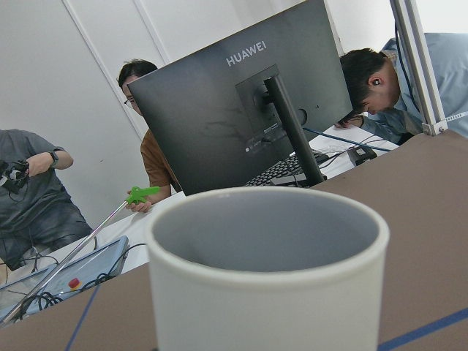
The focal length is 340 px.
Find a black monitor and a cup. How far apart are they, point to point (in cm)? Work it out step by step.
Black monitor: pixel (215, 126), depth ~ 75.3 cm
Cup: pixel (293, 261), depth ~ 15.3 cm
Gap in the image plane ~ 16.3 cm
Depth gap = 75.3 - 15.3 = 60.0 cm
Distance = sqrt(gap in the image plane**2 + depth gap**2) = sqrt(16.3**2 + 60.0**2) = 62.2 cm
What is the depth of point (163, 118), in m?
0.704
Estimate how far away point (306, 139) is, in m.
0.764
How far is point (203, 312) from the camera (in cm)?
9.3
